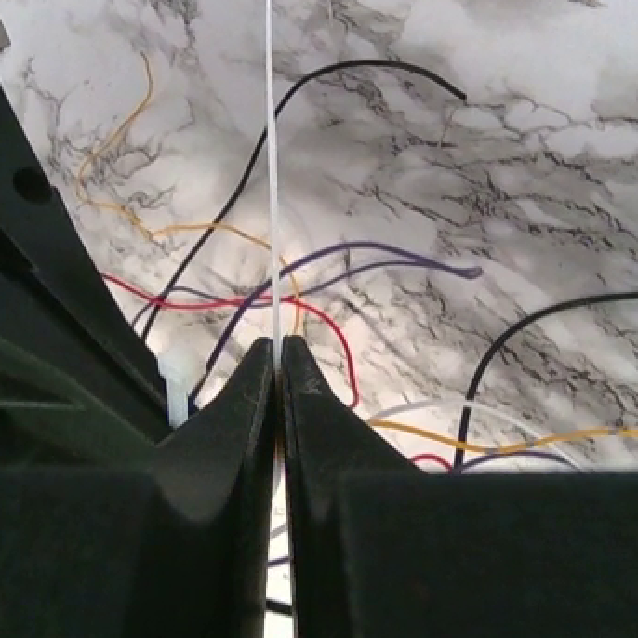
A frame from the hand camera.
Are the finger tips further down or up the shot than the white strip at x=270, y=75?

down

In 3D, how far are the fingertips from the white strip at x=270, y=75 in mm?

229 mm

